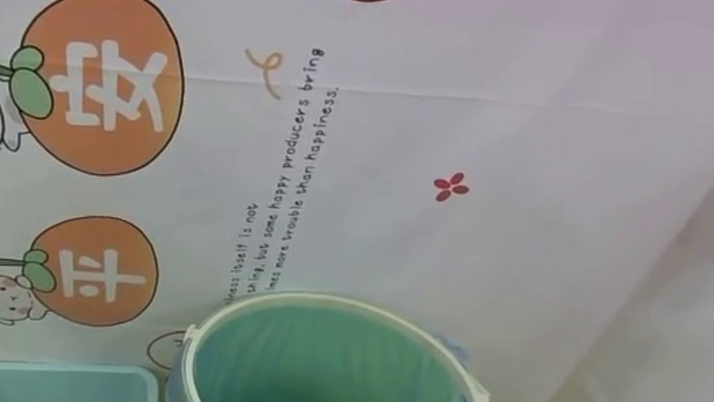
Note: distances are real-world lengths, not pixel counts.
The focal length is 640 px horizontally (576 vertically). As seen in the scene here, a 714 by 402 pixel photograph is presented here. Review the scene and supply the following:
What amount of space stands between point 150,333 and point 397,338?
25.9 centimetres

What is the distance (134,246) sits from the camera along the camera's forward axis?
0.569 m

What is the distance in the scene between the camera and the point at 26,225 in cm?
53.2

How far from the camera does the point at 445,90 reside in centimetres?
56.6

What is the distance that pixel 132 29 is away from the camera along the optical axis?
0.449 metres

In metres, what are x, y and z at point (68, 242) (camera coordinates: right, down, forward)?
(-0.261, 0.040, 0.550)

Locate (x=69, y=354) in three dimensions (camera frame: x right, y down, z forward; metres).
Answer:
(-0.307, 0.183, 0.636)

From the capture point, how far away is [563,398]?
89.3 centimetres

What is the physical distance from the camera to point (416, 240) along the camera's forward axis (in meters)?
0.659

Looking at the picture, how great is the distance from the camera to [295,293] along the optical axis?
25.63 inches

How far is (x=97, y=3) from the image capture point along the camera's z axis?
1.432 feet

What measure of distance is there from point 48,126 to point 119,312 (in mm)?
238

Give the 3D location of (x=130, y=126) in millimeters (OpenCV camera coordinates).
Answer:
(-177, -67, 495)

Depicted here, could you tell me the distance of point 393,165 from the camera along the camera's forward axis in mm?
595
